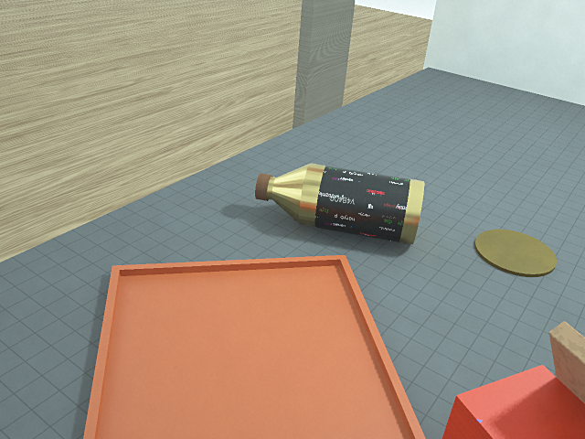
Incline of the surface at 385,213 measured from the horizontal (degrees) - 72°
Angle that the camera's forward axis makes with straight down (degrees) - 58°
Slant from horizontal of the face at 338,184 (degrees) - 33°
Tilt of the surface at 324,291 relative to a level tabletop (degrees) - 0°
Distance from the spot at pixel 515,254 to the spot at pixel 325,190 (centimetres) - 22.0 centimetres
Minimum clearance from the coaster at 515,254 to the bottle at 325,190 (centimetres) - 6.9 centimetres
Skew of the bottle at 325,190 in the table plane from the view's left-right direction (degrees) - 12°
